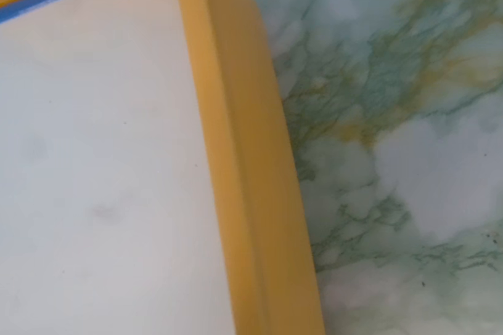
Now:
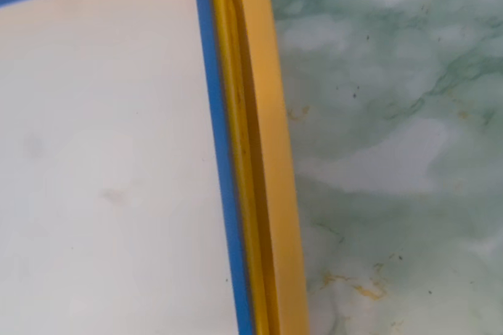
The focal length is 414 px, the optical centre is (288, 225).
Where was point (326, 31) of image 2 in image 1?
[378, 275]
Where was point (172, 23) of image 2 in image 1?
out of view
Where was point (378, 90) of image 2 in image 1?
out of view
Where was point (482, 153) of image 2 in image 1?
out of view
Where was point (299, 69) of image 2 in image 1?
[356, 327]
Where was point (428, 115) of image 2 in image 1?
out of view
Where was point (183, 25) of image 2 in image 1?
out of view
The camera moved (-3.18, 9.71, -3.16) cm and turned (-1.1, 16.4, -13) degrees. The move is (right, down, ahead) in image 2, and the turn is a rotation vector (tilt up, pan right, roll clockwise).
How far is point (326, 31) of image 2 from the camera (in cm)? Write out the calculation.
Match in image 1: (378, 275)
Lens distortion: small, but non-square pixels can throw off triangulation
Depth by eye ≈ 18.5 cm
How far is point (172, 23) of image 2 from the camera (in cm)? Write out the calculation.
Match in image 1: out of view, so can't triangulate
Depth by eye ≈ 15.9 cm
